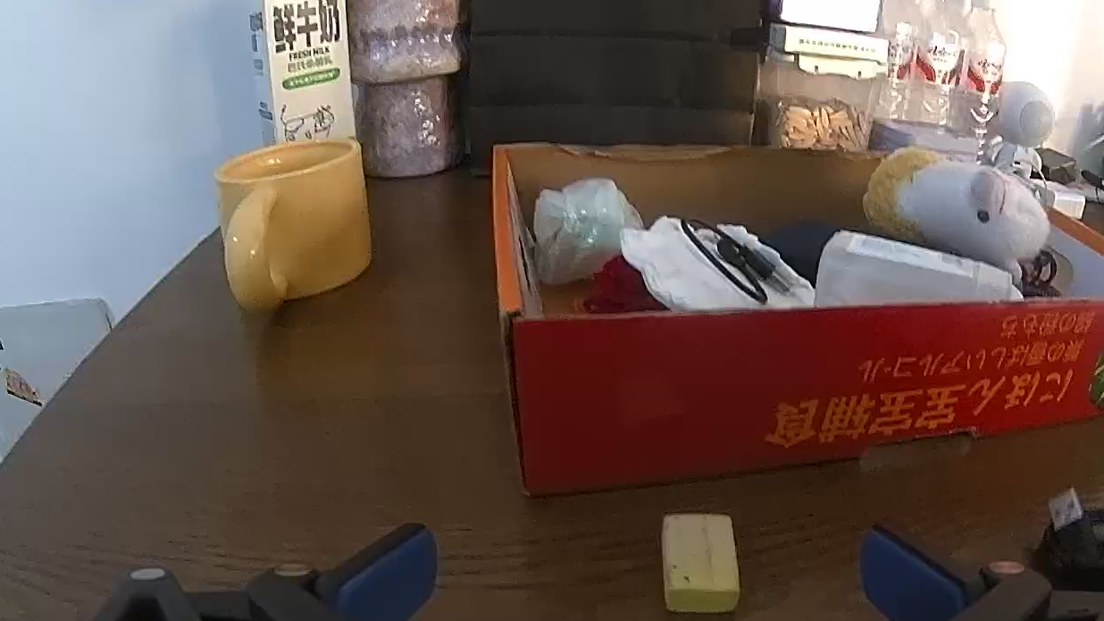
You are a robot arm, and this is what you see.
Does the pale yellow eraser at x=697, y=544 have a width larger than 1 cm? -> yes
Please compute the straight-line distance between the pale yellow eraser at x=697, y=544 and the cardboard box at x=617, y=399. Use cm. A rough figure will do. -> 5 cm
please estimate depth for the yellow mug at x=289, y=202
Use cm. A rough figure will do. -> 32 cm
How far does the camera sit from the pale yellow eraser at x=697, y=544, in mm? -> 201 mm
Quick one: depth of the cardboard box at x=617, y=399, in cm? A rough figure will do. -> 21 cm
